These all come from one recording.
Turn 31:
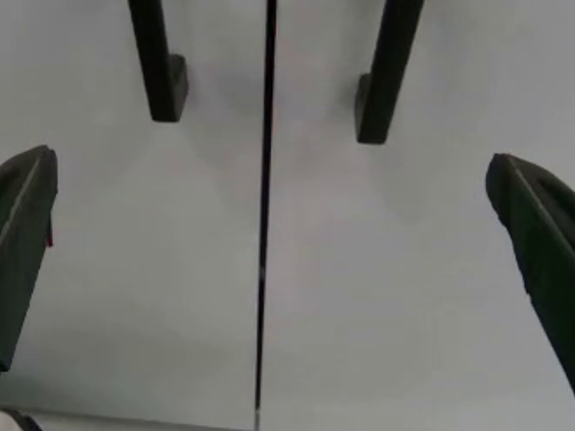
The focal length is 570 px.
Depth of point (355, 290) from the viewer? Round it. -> Approx. 0.34 m.
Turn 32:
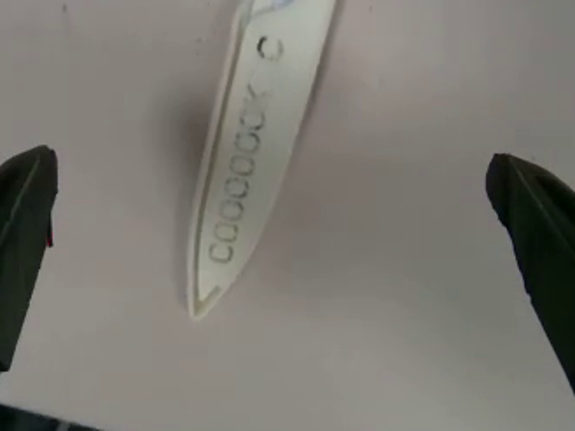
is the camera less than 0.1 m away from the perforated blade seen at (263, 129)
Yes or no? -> No.
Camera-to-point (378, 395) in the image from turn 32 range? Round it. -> Approx. 0.19 m.
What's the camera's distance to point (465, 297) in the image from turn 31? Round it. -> Approx. 0.34 m.
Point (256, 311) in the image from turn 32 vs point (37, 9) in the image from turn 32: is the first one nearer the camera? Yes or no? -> No.
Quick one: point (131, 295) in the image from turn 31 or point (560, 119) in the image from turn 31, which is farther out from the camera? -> Point (131, 295) in the image from turn 31.
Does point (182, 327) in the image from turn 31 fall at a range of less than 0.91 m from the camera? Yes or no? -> Yes.
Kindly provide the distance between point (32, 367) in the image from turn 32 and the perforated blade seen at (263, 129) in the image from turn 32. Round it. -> Approx. 0.11 m.
